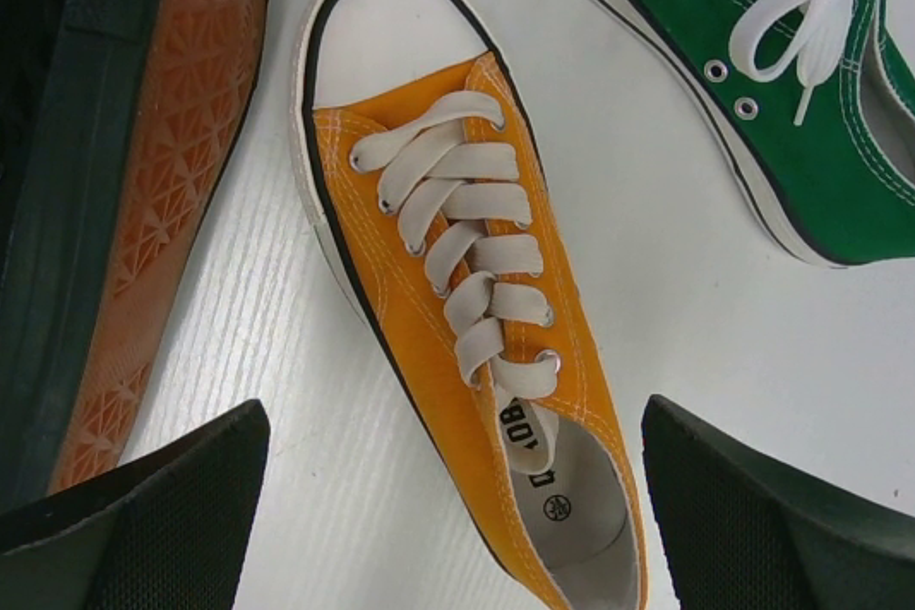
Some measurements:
[request] Which way should the green sneaker be pushed to move it toward the nearest side edge of the photo, right or left?
(A) right
(B) left
[reply] (A)
[request] With the gripper at the image centre, which of its sides is more likely to bump the green sneaker, right or left?
(A) left
(B) right
[reply] (B)
